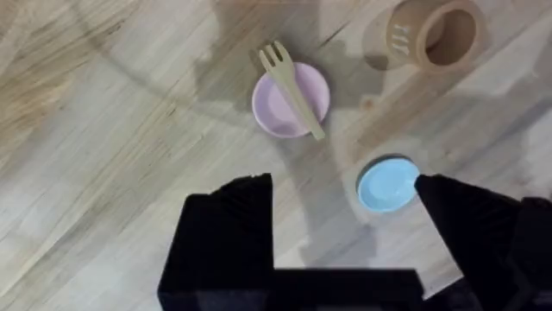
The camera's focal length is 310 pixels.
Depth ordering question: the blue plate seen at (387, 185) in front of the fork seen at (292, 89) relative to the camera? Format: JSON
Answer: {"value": false}
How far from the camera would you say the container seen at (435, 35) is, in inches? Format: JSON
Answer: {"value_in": 11.7}
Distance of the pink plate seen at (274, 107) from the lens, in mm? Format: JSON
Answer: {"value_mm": 326}
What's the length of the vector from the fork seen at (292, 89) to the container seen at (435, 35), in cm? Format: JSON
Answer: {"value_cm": 14.3}
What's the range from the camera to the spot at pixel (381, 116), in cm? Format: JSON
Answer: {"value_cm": 35.0}
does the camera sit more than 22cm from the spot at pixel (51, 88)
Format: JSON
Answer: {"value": true}
